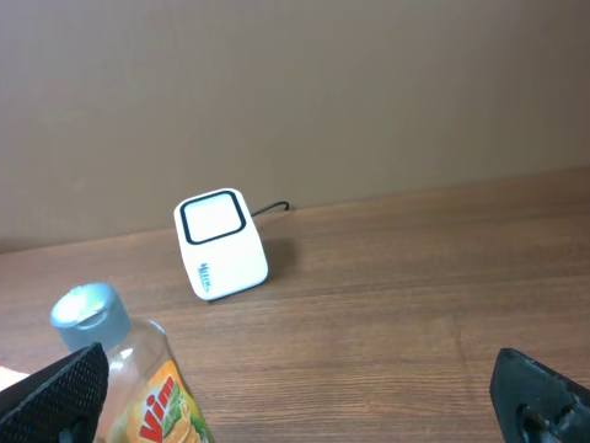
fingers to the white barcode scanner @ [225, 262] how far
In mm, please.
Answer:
364 mm
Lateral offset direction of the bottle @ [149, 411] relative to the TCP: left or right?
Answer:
left
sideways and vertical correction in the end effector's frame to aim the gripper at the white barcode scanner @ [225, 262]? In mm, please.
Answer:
left: 86 mm / down: 158 mm
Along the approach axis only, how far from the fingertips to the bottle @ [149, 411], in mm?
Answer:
74 mm
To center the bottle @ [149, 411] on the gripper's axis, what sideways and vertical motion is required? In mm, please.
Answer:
left: 79 mm / down: 105 mm
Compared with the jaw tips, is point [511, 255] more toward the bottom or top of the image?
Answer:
top
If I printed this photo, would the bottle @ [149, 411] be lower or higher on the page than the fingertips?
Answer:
lower
